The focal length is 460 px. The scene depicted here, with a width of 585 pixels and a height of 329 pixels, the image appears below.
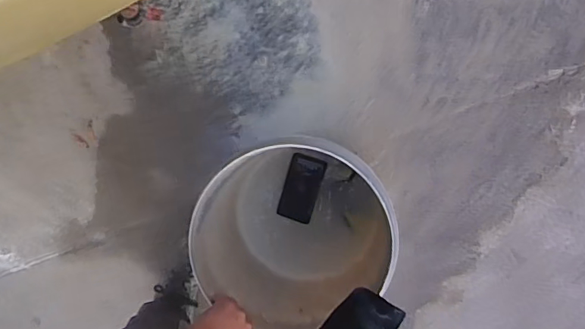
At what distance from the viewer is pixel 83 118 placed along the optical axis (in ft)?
3.538

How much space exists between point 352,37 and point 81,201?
2.377 ft

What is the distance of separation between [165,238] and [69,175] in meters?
0.269

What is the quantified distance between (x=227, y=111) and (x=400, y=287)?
21.40 inches

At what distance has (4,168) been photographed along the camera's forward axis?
1.104 metres

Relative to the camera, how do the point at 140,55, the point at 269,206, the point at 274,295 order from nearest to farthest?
1. the point at 274,295
2. the point at 269,206
3. the point at 140,55

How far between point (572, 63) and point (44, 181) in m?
1.184

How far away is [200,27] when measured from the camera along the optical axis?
1.014 metres

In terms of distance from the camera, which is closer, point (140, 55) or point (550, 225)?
point (550, 225)

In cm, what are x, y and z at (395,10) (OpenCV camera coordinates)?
(21.8, -32.4, 95.4)

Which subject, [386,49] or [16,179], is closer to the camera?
[386,49]

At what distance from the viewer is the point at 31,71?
1.053 metres

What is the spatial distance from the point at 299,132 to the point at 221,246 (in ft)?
1.071

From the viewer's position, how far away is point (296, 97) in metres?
1.009

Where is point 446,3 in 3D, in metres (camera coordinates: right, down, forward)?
(0.322, -0.335, 0.936)

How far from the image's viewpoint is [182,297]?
0.947m

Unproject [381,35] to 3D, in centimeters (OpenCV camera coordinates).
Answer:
(19.0, -27.2, 96.3)

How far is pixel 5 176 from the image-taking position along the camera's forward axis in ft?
3.621

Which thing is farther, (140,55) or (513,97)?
(140,55)

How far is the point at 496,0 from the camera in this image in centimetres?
92.0

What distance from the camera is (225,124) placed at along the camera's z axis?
3.396 ft

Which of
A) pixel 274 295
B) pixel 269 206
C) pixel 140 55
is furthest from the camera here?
pixel 140 55

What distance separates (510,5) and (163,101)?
0.772 m
